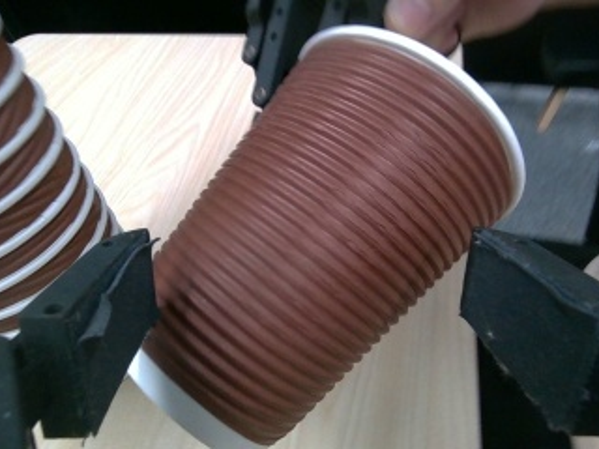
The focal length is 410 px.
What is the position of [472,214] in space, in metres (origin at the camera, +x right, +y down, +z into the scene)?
(0.049, -0.003, 0.120)

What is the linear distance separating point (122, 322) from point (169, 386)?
46mm

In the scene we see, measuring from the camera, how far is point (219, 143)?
363mm

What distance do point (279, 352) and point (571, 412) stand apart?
0.206ft

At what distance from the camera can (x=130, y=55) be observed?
1.638 feet

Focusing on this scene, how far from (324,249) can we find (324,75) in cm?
5.1

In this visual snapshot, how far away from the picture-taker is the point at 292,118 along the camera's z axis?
0.384 feet

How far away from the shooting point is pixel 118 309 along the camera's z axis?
0.248 ft

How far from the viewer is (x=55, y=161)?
149 millimetres

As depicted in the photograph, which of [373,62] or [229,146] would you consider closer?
[373,62]

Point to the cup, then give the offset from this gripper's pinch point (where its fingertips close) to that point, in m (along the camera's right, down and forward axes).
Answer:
(321, 232), offset (0.004, -0.005, -0.007)

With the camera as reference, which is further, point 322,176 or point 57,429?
point 322,176

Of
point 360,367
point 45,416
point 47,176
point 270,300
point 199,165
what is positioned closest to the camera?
point 45,416

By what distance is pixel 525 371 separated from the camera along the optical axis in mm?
81

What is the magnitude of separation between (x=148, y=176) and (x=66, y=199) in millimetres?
190

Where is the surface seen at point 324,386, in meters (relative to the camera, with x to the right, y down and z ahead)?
(0.007, 0.047, 0.119)

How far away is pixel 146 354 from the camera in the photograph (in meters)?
0.108

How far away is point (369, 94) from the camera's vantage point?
111mm
